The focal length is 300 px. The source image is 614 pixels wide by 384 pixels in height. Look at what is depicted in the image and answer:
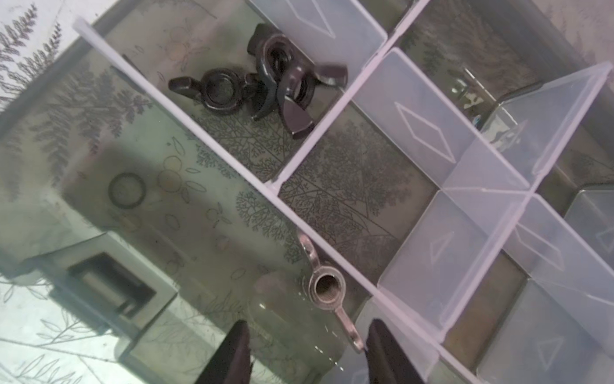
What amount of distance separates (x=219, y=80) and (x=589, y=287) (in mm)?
191

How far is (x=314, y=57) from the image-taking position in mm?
144

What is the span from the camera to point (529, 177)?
0.113 m

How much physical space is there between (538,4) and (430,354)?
0.210 metres

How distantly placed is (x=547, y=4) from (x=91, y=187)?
27.8 cm

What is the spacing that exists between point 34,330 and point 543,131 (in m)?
0.232

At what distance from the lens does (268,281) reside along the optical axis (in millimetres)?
149

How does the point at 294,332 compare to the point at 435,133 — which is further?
the point at 294,332

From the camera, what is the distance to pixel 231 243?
14.6cm

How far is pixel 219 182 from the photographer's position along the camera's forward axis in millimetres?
145

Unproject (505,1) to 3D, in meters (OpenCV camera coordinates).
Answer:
(0.088, -0.079, 0.125)

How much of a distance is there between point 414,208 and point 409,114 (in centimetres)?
5.7

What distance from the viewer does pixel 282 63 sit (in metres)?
0.130

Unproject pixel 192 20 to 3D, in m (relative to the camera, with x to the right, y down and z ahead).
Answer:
(-0.057, -0.080, 0.143)

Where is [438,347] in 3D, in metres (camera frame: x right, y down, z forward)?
(0.043, 0.047, 0.100)

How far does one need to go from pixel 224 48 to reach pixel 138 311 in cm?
11.3

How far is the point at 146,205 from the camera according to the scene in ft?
0.455

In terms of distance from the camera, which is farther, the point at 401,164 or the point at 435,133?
the point at 401,164

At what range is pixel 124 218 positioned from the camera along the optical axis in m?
0.137

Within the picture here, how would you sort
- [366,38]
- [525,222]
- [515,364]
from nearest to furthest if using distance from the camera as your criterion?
[366,38] → [525,222] → [515,364]

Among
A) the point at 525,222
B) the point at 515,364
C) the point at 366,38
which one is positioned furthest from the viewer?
the point at 515,364

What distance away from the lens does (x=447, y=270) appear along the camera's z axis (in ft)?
0.388

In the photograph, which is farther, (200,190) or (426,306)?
(200,190)
